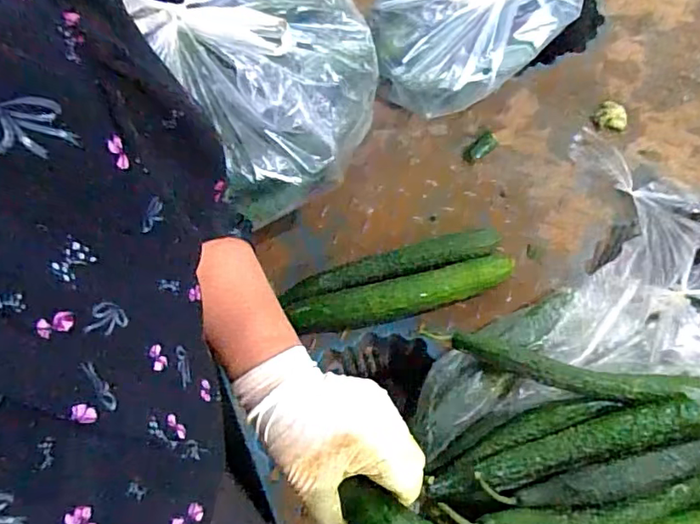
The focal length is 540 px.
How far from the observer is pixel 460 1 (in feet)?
2.306

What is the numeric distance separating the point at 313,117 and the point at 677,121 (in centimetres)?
54.6

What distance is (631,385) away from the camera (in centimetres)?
53.8

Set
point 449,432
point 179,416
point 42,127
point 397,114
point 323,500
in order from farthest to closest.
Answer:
point 397,114 → point 449,432 → point 323,500 → point 179,416 → point 42,127

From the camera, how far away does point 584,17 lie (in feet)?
2.589

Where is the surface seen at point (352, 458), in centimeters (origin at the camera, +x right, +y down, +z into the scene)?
(0.2, 12.3, 33.1)

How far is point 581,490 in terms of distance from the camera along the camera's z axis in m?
0.490

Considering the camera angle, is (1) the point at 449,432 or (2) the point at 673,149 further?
(2) the point at 673,149

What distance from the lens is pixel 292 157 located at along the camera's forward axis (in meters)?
0.566

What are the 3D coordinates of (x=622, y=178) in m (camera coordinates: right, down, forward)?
(0.376, -0.115, 0.718)

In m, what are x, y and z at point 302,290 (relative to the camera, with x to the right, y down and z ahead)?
(-0.056, 0.036, 0.669)

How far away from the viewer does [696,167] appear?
2.370 ft

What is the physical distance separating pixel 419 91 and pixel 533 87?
19.3 cm

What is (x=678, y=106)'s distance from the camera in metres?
0.763

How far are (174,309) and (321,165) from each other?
33.6cm

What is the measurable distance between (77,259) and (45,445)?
0.069m

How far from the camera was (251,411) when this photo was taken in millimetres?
357

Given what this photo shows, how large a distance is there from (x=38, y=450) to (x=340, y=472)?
0.602 feet

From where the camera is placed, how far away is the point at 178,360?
26.8cm

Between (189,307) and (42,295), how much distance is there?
86mm

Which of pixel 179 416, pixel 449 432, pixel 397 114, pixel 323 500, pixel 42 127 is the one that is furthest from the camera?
pixel 397 114

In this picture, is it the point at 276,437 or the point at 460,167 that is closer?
the point at 276,437

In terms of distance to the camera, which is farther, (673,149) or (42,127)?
(673,149)
